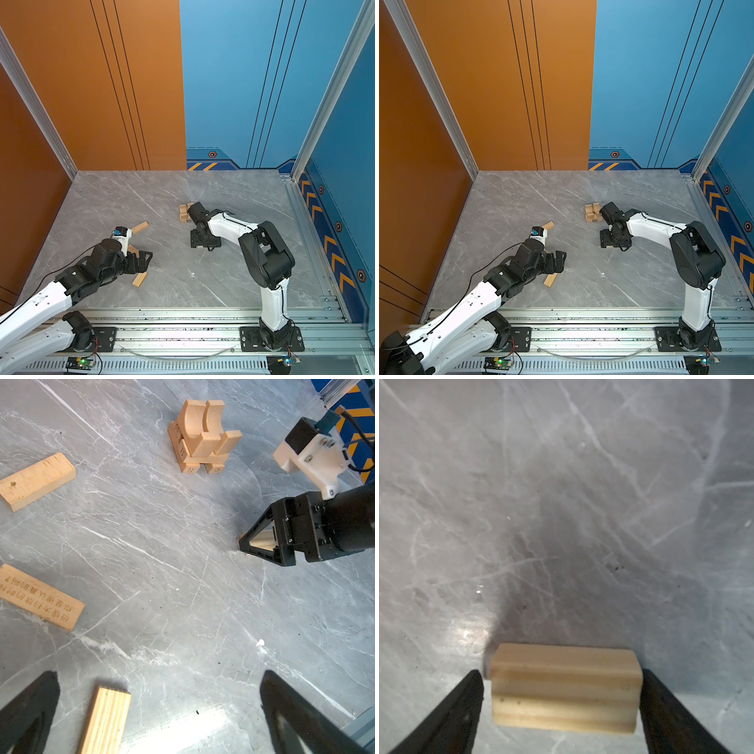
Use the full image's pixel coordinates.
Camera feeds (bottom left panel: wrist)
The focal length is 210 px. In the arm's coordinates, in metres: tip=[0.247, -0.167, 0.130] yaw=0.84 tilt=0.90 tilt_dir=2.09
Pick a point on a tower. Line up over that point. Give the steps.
Tower: pixel (203, 437)
Going straight down, the gripper lands at: (111, 666)
Error right in the image ≈ 0.082 m
Error up in the image ≈ 0.237 m
Image right, in the arm's axes = (cos(yaw), sin(yaw)) = (cos(0.84), sin(0.84)) = (0.667, 0.745)
Image up, in the arm's axes = (-sin(yaw), cos(yaw)) = (-0.745, 0.667)
Move = error right × image right + error up × image up = 0.082 × (0.667, 0.745) + 0.237 × (-0.745, 0.667) = (-0.122, 0.219) m
New position = tip + move = (0.247, -0.167) + (-0.122, 0.219) = (0.125, 0.052) m
Length of the move = √((-0.122)² + 0.219²) = 0.251 m
Lined up before moving (within 0.02 m)? 0.251 ≥ 0.02, so no
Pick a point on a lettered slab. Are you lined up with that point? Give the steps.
Lettered slab: pixel (34, 597)
Going straight down, the gripper lands at: (111, 666)
Error right in the image ≈ -0.072 m
Error up in the image ≈ 0.054 m
Image right, in the arm's axes = (cos(yaw), sin(yaw)) = (cos(0.84), sin(0.84)) = (0.667, 0.745)
Image up, in the arm's axes = (-sin(yaw), cos(yaw)) = (-0.745, 0.667)
Move = error right × image right + error up × image up = -0.072 × (0.667, 0.745) + 0.054 × (-0.745, 0.667) = (-0.088, -0.018) m
New position = tip + move = (0.247, -0.167) + (-0.088, -0.018) = (0.159, -0.185) m
Length of the move = √((-0.088)² + (-0.018)²) = 0.090 m
Lined up (within 0.02 m)? 0.090 ≥ 0.02, so no
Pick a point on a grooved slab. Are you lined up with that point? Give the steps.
Grooved slab: pixel (105, 719)
Going straight down, the gripper lands at: (111, 666)
Error right in the image ≈ -0.005 m
Error up in the image ≈ -0.037 m
Image right, in the arm's axes = (cos(yaw), sin(yaw)) = (cos(0.84), sin(0.84)) = (0.667, 0.745)
Image up, in the arm's axes = (-sin(yaw), cos(yaw)) = (-0.745, 0.667)
Move = error right × image right + error up × image up = -0.005 × (0.667, 0.745) + (-0.037) × (-0.745, 0.667) = (0.024, -0.028) m
New position = tip + move = (0.247, -0.167) + (0.024, -0.028) = (0.271, -0.195) m
Length of the move = √(0.024² + (-0.028)²) = 0.037 m
Lined up (within 0.02 m)? 0.037 ≥ 0.02, so no
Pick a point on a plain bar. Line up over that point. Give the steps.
Plain bar: pixel (34, 480)
Going straight down, the gripper lands at: (111, 666)
Error right in the image ≈ -0.091 m
Error up in the image ≈ 0.161 m
Image right, in the arm's axes = (cos(yaw), sin(yaw)) = (cos(0.84), sin(0.84)) = (0.667, 0.745)
Image up, in the arm's axes = (-sin(yaw), cos(yaw)) = (-0.745, 0.667)
Move = error right × image right + error up × image up = -0.091 × (0.667, 0.745) + 0.161 × (-0.745, 0.667) = (-0.181, 0.040) m
New position = tip + move = (0.247, -0.167) + (-0.181, 0.040) = (0.066, -0.127) m
Length of the move = √((-0.181)² + 0.040²) = 0.185 m
Lined up before moving (within 0.02 m)? 0.185 ≥ 0.02, so no
